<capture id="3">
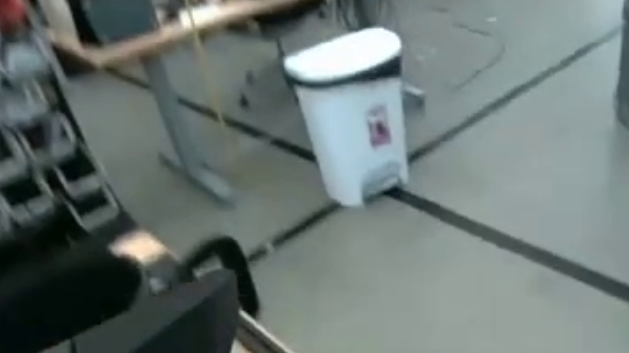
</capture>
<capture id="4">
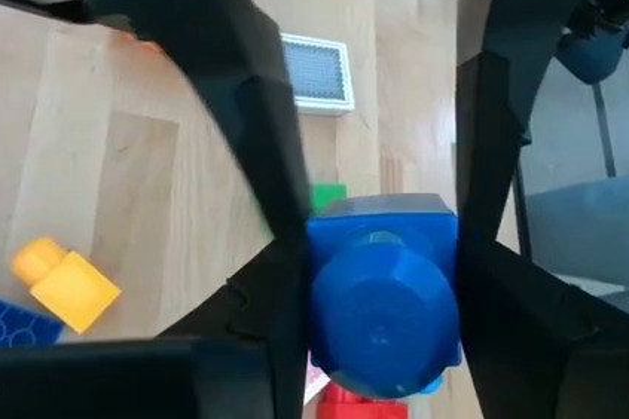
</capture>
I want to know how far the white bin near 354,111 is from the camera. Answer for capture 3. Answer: Depth: 2.12 m.
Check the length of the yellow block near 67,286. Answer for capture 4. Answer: That's around 0.06 m.
